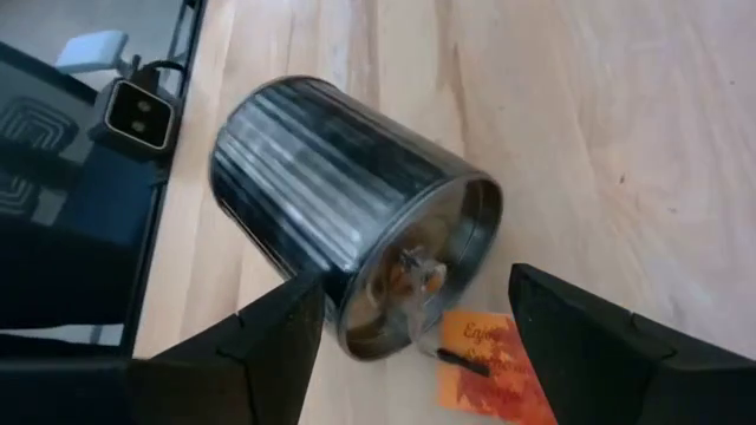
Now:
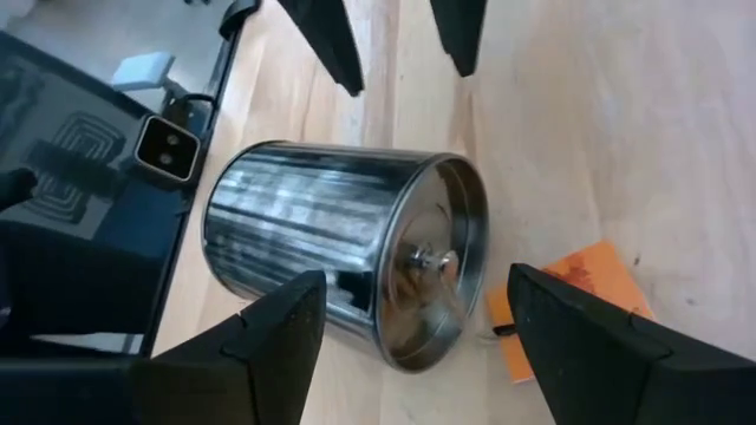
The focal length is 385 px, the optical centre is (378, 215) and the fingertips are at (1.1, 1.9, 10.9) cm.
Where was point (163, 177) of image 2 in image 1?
[137, 145]
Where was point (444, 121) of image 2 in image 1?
[431, 70]
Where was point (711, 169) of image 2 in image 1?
[687, 92]
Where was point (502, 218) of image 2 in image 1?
[494, 155]
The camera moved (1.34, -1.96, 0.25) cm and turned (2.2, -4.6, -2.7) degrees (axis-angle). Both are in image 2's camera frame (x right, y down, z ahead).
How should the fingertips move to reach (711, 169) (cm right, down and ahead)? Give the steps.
Match in image 1: (687, 92)
Lens distortion: small
Corrected for the turn = (687, 92) rotated by (-2.2, 4.6, 2.7) degrees = (743, 116)
Disparity in y = 116 - 169 = -53 px
Pixels from centre = 116 - 215 = -99 px
Depth = (focal length × move down - pixels from centre × move ahead) / disparity = (385 × (-1.96) - (-99) × 0.25) / (-53) = (-754.6 - (-24.75)) / (-53) = -729.85 / (-53) = 13.8 cm
Right of the camera ≈ 12.1 cm
Down from the camera ≈ -1.7 cm
Offset = (right, down, depth) - fingertips = (12.1, -1.7, 13.8) - (1.1, 1.9, 10.9) = (11.0, -3.6, 2.9) cm
Between the fingers? no
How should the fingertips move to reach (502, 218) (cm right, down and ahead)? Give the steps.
Match in image 1: (494, 155)
Lens distortion: small
Corrected for the turn = (494, 155) rotated by (-2.2, 4.6, 2.7) degrees = (530, 175)
Disparity in y = 175 - 218 = -43 px
Pixels from centre = 175 - 215 = -40 px
Depth = (focal length × move down - pixels from centre × move ahead) / disparity = (385 × (-1.96) - (-40) × 0.25) / (-43) = (-754.6 - (-10)) / (-43) = -744.6 / (-43) = 17.3 cm
Right of the camera = (x - centre x) × depth / focal length = (502 - 378) × 17.3 / 385 = 5.6 cm
Down from the camera = (y - centre y) × depth / focal length = (218 - 215) × 17.3 / 385 = 0.1 cm
Offset = (right, down, depth) - fingertips = (5.6, 0.1, 17.3) - (1.1, 1.9, 10.9) = (4.5, -1.8, 6.4) cm
Between the fingers? no
